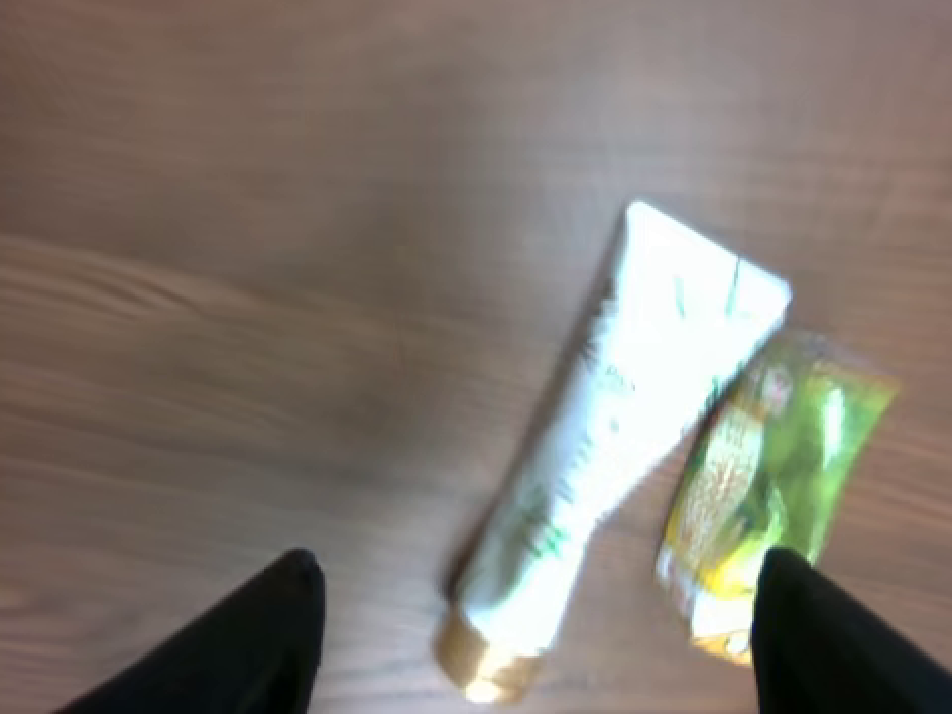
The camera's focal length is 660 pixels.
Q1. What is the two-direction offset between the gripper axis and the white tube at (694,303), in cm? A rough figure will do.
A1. Right: 6 cm; down: 2 cm.

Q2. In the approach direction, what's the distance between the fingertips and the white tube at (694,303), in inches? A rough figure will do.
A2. 6 in.

